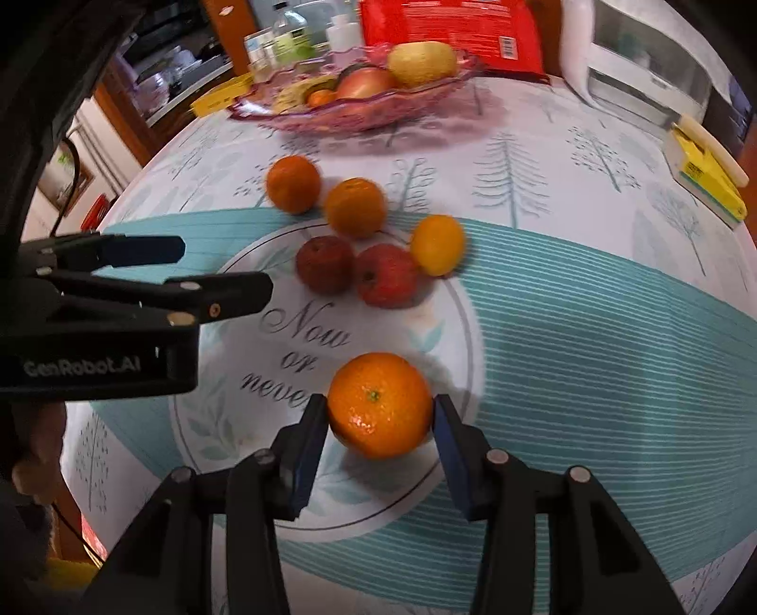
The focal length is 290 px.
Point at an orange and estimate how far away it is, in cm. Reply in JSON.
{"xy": [378, 404], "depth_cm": 10.1}
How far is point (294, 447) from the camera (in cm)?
7.8
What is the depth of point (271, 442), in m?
0.138
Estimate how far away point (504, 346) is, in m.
0.141
